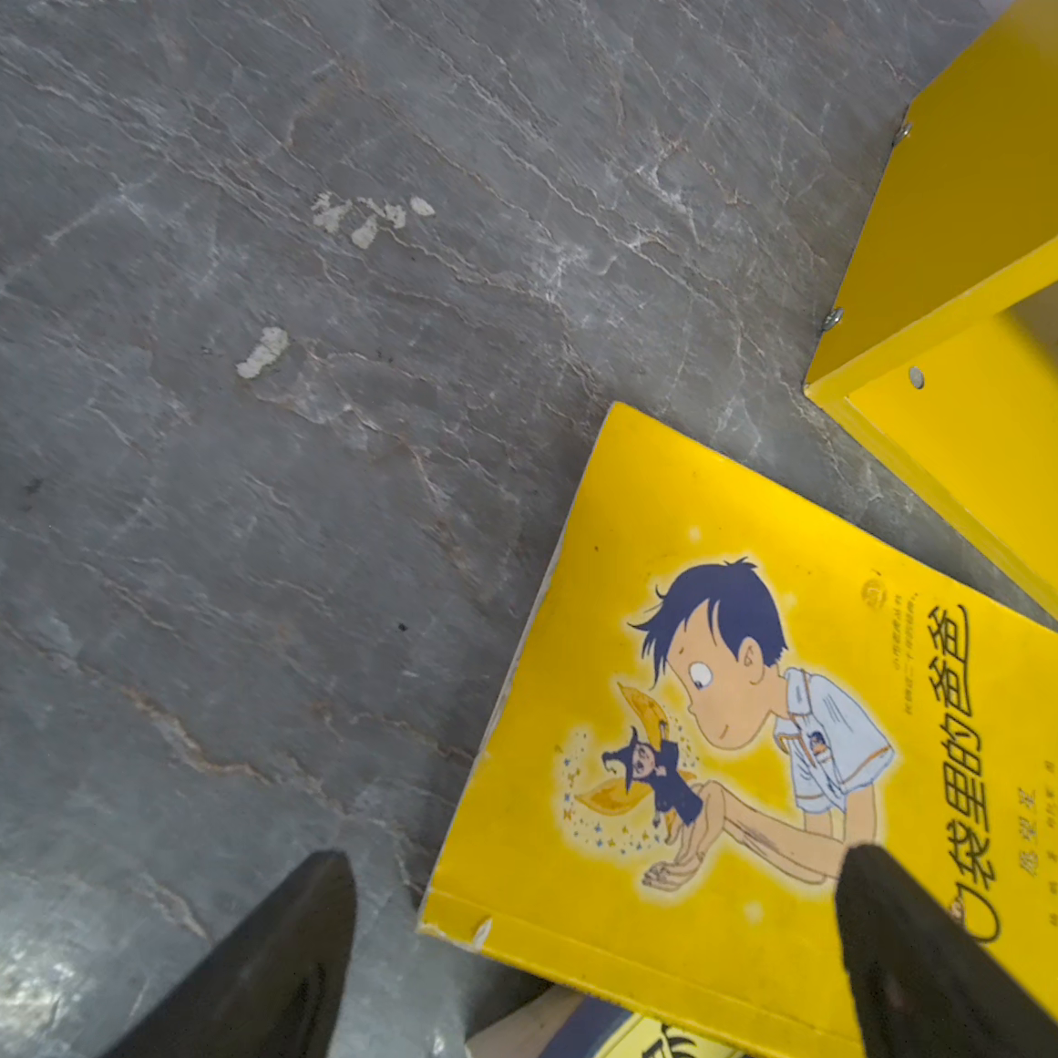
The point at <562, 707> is 0.7 inches above the floor.
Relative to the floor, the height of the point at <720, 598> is 0.9 inches.
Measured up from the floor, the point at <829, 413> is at 0.0 inches.
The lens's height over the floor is 7.0 inches.
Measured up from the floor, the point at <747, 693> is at 1.0 inches.
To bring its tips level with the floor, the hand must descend 3.3 inches.
